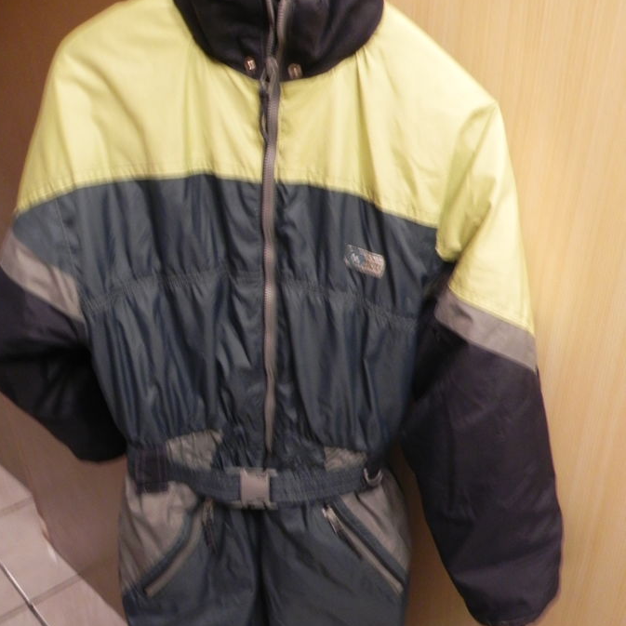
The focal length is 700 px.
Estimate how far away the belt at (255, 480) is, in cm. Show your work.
Edges: (128, 466), (379, 482)
Physical span ≈ 31.2 cm
Apparent span = √((379 - 128)² + (482 - 466)²) = 252 px
Depth = focal length × physical span / apparent span = 700 × 31.2 / 252 = 86.7 cm
